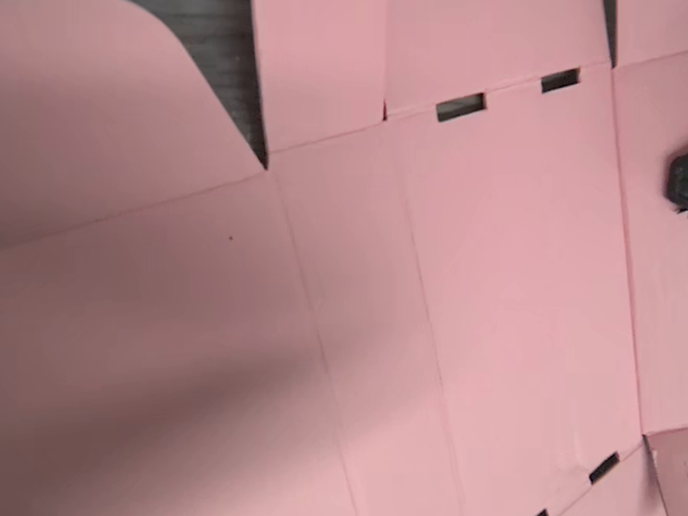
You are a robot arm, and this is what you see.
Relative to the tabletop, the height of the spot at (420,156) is 0.0 inches.
